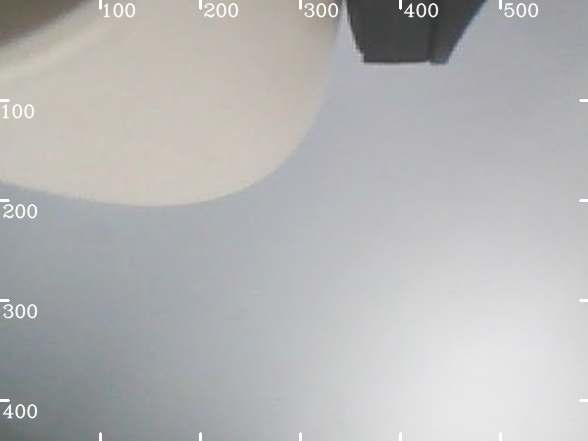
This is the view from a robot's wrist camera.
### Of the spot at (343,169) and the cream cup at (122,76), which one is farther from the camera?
spot at (343,169)

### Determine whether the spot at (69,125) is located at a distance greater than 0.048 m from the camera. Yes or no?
Yes

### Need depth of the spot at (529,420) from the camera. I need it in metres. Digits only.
1.50

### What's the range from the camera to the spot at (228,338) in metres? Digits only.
1.41

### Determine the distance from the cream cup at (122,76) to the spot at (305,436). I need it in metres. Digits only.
1.48

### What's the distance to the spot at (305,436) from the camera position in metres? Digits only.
1.51

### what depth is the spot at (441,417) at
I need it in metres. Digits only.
1.49

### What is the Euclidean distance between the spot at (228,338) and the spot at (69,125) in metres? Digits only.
1.33

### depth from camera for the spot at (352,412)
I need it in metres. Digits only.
1.49

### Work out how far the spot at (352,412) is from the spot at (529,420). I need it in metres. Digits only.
0.33

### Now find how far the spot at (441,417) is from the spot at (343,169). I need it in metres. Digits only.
0.54

